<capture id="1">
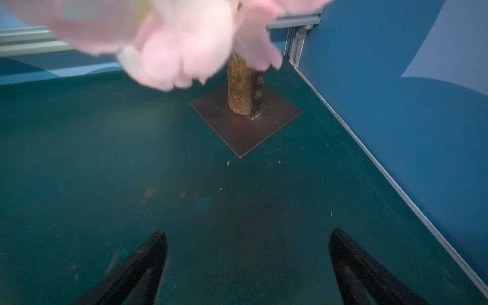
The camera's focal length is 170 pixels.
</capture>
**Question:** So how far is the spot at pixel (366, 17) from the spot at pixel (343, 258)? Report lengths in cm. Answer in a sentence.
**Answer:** My estimate is 35.2 cm.

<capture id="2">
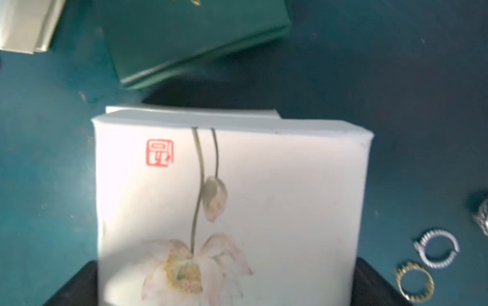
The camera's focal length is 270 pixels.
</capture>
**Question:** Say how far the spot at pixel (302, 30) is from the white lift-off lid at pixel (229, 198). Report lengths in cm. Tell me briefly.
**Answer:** ~10.5 cm

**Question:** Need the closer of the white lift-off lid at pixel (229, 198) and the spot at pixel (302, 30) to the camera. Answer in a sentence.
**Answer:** The white lift-off lid at pixel (229, 198) is in front.

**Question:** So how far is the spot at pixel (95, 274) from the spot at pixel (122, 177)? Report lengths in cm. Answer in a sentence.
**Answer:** That's roughly 3.1 cm.

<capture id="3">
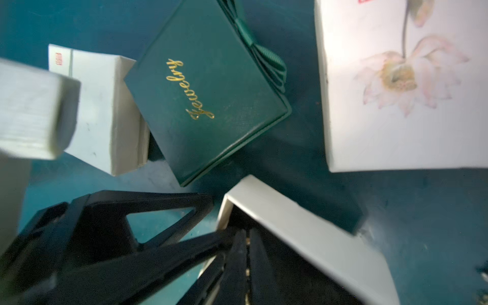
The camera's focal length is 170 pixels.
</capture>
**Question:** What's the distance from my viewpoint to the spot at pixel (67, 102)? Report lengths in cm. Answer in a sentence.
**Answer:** It's roughly 6.8 cm from the lens.

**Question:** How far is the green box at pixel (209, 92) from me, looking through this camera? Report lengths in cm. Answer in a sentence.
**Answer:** It's roughly 9.9 cm from the lens.

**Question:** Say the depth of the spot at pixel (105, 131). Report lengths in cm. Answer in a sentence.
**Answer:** The spot at pixel (105, 131) sits about 13.4 cm away.

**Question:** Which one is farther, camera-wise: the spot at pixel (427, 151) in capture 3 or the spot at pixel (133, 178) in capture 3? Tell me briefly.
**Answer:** Probably the spot at pixel (133, 178) in capture 3.

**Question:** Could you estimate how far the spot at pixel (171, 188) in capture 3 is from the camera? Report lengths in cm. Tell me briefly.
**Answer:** Roughly 16.5 cm.

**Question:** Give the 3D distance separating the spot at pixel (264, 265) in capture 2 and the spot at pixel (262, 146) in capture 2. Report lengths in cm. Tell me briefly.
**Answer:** Close to 3.4 cm.

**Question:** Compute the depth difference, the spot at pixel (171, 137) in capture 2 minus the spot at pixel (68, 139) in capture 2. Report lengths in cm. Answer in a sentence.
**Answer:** Depth difference is -8.7 cm.

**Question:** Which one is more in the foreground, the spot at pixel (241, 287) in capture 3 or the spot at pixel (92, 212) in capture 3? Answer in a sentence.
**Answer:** Pretty sure it's the spot at pixel (241, 287) in capture 3.

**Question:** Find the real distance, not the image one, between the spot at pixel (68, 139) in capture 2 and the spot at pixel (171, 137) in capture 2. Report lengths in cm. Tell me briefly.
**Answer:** 12.7 cm or so.

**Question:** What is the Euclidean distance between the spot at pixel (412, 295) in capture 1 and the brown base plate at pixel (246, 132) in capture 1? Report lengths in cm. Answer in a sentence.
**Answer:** I'd say 23.5 cm.

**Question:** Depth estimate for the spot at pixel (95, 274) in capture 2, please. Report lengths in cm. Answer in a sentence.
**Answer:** It's roughly 8.2 cm from the lens.

